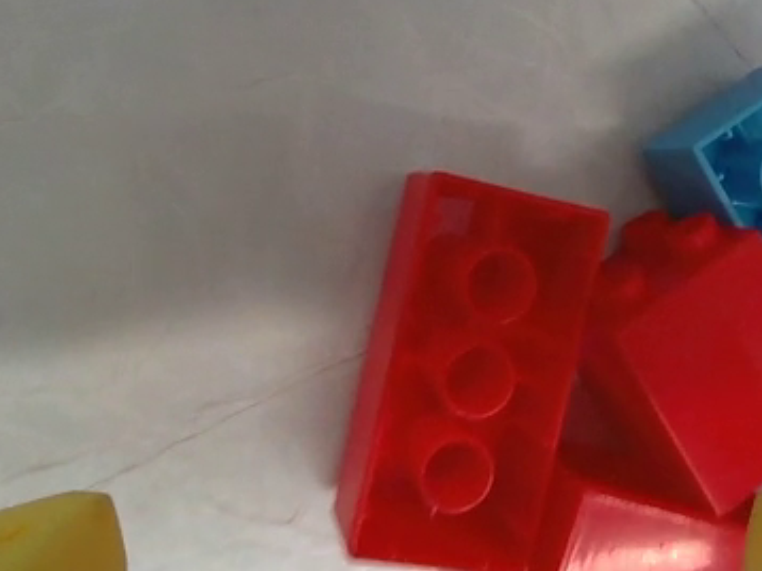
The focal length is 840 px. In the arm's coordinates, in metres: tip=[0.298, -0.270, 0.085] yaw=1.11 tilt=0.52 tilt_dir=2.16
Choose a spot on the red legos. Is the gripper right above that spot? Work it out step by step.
Red legos: pixel (471, 367)
Going straight down, the gripper lands at: (354, 431)
Error right in the image ≈ 0.019 m
Error up in the image ≈ 0.011 m
Image right, in the arm's axes = (cos(yaw), sin(yaw)) = (cos(1.11), sin(1.11)) = (0.445, 0.896)
Image up, in the arm's axes = (-sin(yaw), cos(yaw)) = (-0.896, 0.445)
Move = error right × image right + error up × image up = 0.019 × (0.445, 0.896) + 0.011 × (-0.896, 0.445) = (-0.001, 0.022) m
Goal = tip + move = (0.298, -0.270) + (-0.001, 0.022) = (0.297, -0.248) m
Length of the move = √((-0.001)² + 0.022²) = 0.022 m
Lined up (within 0.02 m)? 0.022 ≥ 0.02, so no
